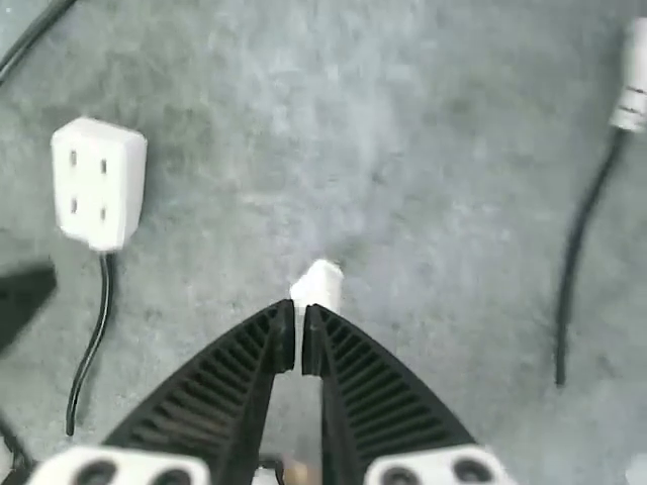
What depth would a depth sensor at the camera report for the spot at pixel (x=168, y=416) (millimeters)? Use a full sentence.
The spot at pixel (x=168, y=416) has a depth from the camera of 85 millimeters.

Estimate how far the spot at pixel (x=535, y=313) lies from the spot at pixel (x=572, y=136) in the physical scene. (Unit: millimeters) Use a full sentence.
From the spot at pixel (x=572, y=136) to the spot at pixel (x=535, y=313) it is 88 millimeters.

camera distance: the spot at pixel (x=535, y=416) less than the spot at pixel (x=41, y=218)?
Nope

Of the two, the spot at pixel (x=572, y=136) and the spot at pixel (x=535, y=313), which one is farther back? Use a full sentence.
Of the spot at pixel (x=572, y=136) and the spot at pixel (x=535, y=313), the more distant from the viewpoint is the spot at pixel (x=535, y=313).

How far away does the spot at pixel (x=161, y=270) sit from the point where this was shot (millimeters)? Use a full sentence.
The scene depth at the spot at pixel (x=161, y=270) is 224 millimeters.

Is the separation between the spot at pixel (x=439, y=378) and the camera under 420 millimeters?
Yep

